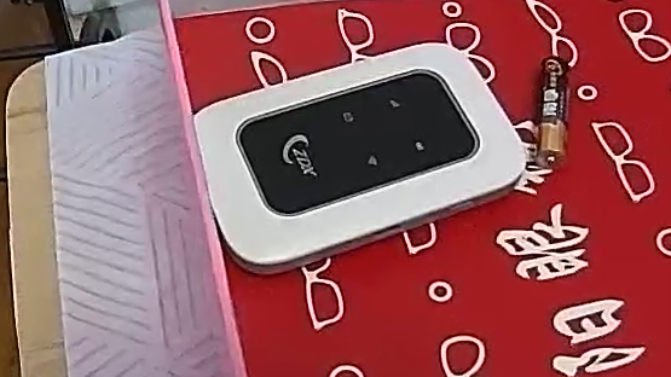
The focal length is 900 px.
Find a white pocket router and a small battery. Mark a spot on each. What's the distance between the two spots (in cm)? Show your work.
White pocket router: at (364, 150), depth ≈ 27.8 cm
Small battery: at (551, 122), depth ≈ 28.2 cm
Offset across the image ≈ 6.4 cm
Depth offset = 28.2 − 27.8 = 0.4 cm
Total distance = √(offset across the image² + depth offset²) = √(6.4² + 0.4²) = 6.4 cm
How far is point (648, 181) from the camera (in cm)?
27.3
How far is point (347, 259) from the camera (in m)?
0.265
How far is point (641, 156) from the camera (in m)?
0.279
